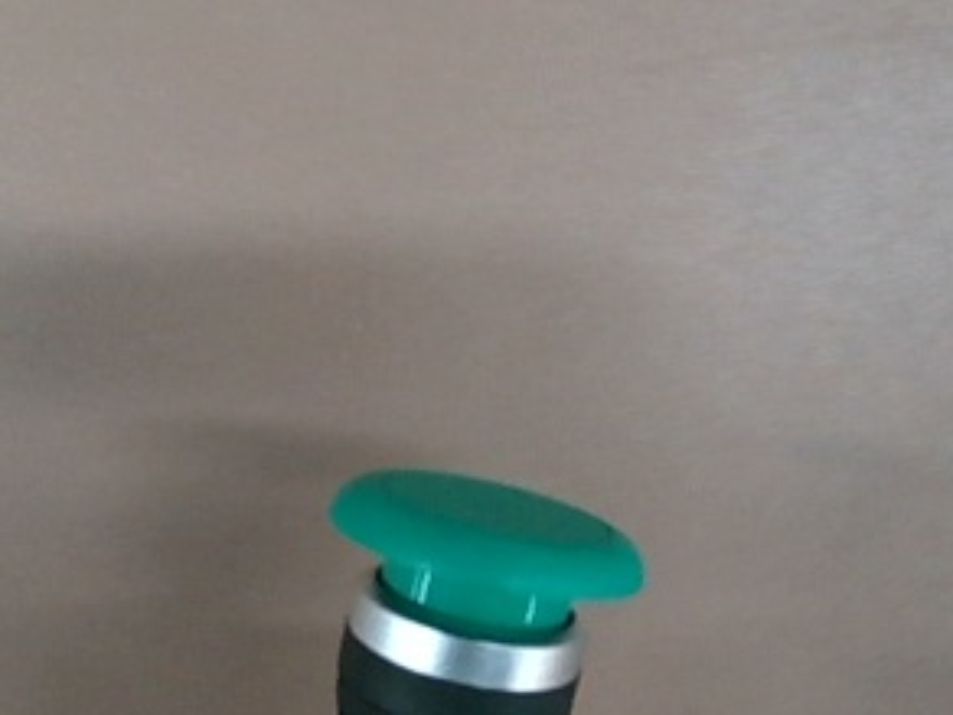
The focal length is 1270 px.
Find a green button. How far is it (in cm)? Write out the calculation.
Position in the image: (491, 559)
Edge pixels: (333, 522), (627, 595)
Size in the image = sqrt((627 - 333)^2 + (595 - 522)^2) = 303 px
Physical size: about 3.7 cm
Distance = focal length * physical size / size in the image = 1270 * 3.7 / 303 = 15.5 cm
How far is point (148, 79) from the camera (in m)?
0.245
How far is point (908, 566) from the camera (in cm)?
25.6
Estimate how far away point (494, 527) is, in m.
0.153
